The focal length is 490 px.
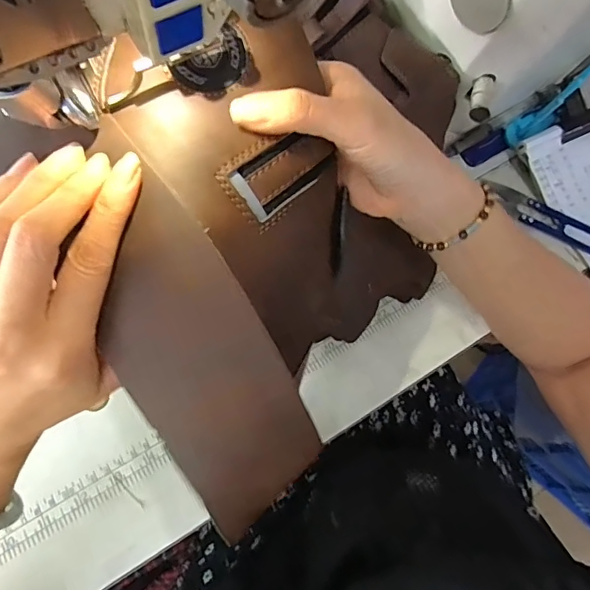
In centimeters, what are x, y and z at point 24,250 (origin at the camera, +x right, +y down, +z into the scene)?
(-9.5, -1.7, 16.8)

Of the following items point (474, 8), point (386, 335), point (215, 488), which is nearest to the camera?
point (215, 488)

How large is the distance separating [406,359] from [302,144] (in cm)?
20.8

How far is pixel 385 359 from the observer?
37.9cm

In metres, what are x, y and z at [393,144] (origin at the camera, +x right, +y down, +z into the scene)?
(0.048, -0.075, 0.231)

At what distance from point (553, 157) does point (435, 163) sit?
9.06 inches

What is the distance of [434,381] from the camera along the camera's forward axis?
0.540 m

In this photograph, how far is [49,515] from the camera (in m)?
0.339

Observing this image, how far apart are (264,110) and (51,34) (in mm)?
102

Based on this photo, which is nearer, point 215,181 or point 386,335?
point 215,181

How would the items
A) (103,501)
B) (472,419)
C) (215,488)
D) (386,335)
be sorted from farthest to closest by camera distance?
(472,419) > (386,335) > (103,501) > (215,488)

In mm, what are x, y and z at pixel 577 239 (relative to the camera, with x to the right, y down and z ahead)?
(235, -49, 407)

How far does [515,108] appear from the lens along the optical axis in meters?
0.428

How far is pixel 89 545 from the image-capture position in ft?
1.115

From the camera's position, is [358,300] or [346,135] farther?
[358,300]

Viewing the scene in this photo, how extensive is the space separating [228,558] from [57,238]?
1.351ft

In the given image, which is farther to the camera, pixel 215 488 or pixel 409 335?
pixel 409 335

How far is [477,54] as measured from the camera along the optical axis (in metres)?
0.334

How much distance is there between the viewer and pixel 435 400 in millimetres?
535

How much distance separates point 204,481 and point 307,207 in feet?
0.474

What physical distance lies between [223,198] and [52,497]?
25.6cm

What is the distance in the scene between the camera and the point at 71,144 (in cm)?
19.9

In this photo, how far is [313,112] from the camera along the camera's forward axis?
21.3 centimetres
